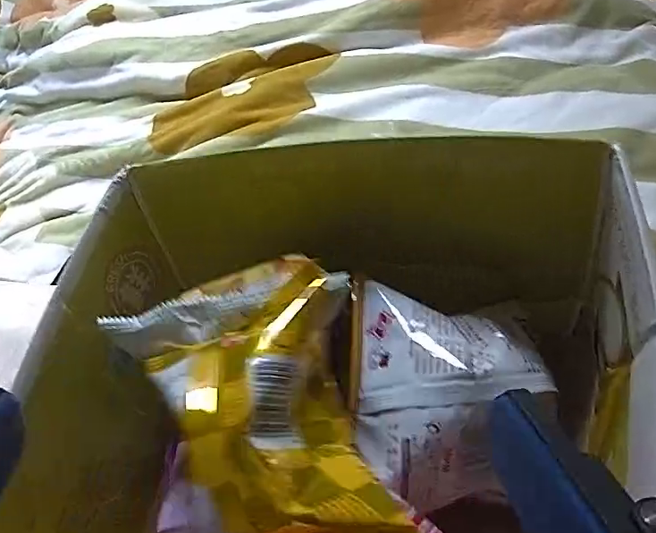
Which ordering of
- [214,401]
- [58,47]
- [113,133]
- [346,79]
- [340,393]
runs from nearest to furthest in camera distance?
1. [214,401]
2. [340,393]
3. [346,79]
4. [113,133]
5. [58,47]

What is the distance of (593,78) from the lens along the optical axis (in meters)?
0.643

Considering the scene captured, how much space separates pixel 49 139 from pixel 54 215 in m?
0.202

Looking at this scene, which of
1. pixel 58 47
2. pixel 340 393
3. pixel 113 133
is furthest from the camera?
pixel 58 47

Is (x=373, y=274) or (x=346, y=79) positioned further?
(x=346, y=79)

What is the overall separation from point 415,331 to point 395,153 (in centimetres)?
7.9

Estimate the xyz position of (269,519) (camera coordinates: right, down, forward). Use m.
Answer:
(-0.017, 0.082, 0.164)

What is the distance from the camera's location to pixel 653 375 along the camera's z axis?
0.158 metres

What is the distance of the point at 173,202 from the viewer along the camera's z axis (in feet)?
0.933

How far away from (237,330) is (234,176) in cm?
8.6

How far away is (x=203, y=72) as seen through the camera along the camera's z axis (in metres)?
0.824

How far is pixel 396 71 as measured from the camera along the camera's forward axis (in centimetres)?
72.8

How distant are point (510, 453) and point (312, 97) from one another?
0.685m

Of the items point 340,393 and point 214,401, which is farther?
point 340,393

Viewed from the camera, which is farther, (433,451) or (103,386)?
(103,386)

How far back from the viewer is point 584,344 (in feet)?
0.825

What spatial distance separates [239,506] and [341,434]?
0.152 feet

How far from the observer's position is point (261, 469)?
16.9 cm

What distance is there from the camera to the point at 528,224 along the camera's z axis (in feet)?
0.814

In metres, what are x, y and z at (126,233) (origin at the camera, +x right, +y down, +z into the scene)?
(-0.108, -0.017, 0.280)

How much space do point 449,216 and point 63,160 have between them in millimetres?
753

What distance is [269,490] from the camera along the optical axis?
6.51 inches

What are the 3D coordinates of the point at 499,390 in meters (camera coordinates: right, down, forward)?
(0.069, 0.049, 0.207)
